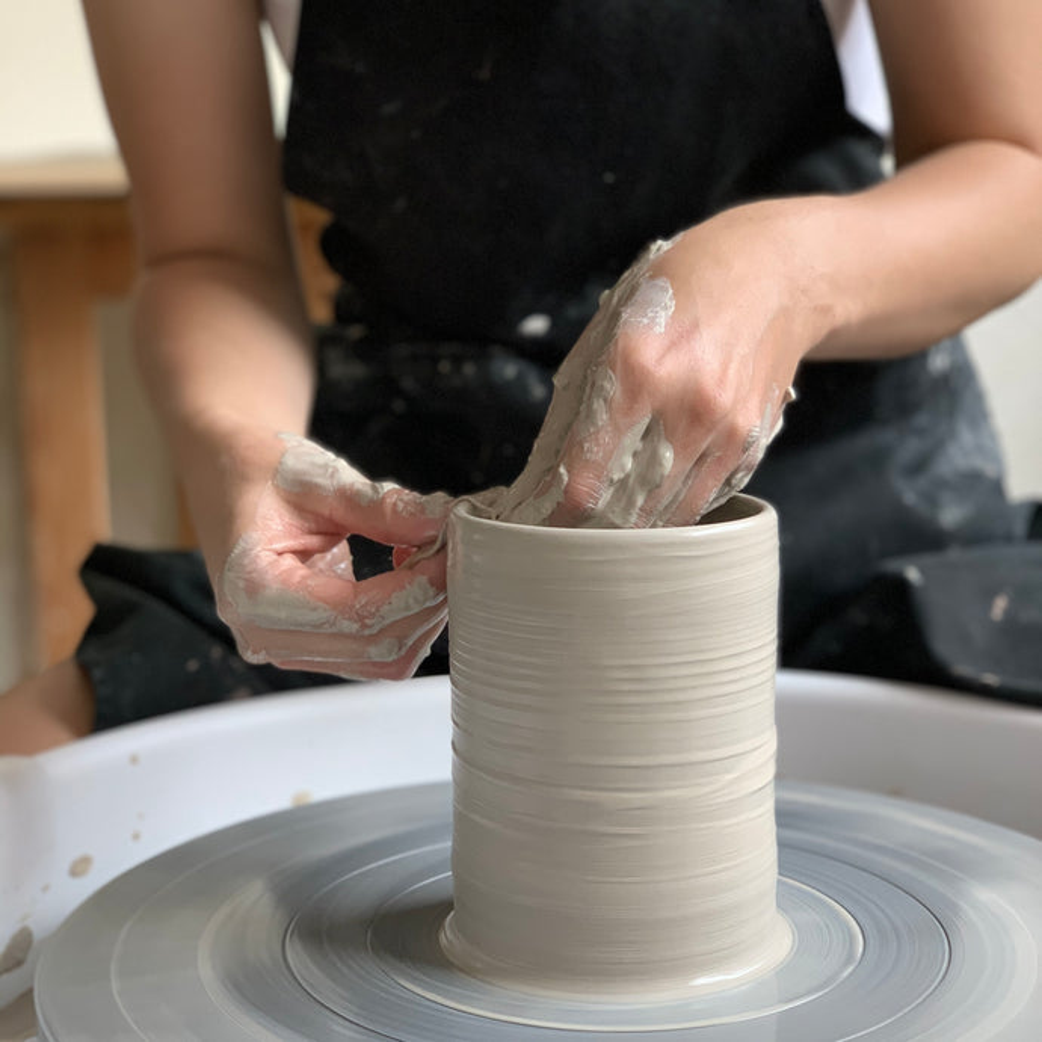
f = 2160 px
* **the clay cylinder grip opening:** 10.6 centimetres
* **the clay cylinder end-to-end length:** 15.5 centimetres
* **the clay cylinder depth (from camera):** 71.8 centimetres
